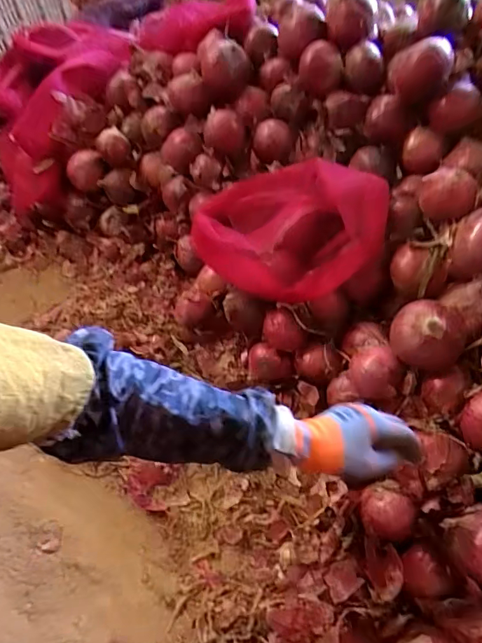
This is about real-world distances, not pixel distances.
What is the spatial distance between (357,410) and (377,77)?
0.558 meters

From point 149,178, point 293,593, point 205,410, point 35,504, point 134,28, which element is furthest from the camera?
point 134,28

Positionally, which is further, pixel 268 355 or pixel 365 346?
pixel 268 355

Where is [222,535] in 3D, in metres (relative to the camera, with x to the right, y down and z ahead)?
(-0.026, 0.301, 0.611)

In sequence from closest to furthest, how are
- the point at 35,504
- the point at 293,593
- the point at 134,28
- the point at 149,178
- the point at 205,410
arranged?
the point at 205,410 → the point at 293,593 → the point at 35,504 → the point at 149,178 → the point at 134,28

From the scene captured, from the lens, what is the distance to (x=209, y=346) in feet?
2.560

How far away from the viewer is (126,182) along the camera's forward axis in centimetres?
89.6

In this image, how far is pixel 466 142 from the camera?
0.653 m

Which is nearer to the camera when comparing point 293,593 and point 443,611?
point 443,611

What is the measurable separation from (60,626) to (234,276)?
0.542 m

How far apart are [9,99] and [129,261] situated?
1.999 ft

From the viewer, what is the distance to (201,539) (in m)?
0.612

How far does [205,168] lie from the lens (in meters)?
0.824

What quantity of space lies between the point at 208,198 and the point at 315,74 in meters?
0.261

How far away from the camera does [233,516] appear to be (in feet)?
2.053

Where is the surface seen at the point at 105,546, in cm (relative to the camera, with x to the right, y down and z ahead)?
(-19.0, 31.6, 60.8)

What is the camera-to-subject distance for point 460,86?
2.077 ft

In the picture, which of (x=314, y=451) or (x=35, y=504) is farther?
(x=35, y=504)

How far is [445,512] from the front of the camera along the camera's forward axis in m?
0.520

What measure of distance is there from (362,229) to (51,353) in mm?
496

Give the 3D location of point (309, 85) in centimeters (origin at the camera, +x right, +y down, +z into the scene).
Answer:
(11.2, -38.5, 73.4)

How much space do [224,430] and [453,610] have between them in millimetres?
369

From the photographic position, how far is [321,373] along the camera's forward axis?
2.237 ft
